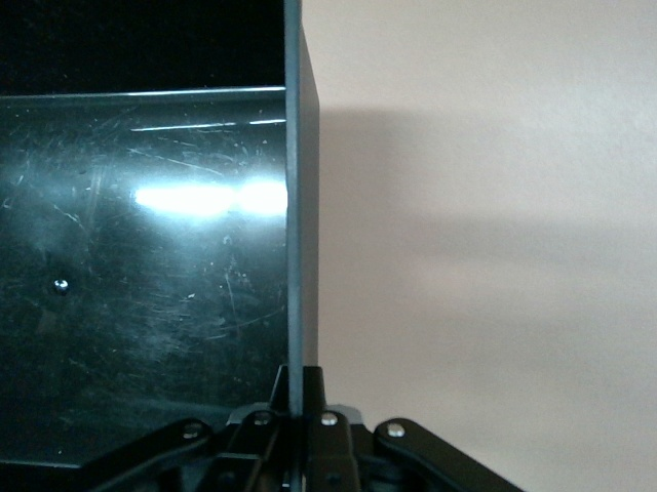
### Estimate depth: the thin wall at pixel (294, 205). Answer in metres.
approx. 0.112 m

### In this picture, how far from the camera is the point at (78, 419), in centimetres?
approx. 23.8 cm

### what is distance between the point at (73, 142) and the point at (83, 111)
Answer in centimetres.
approx. 1.9 cm

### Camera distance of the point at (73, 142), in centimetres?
approx. 22.9 cm

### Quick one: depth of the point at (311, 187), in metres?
approx. 0.145 m

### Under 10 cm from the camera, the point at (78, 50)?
no

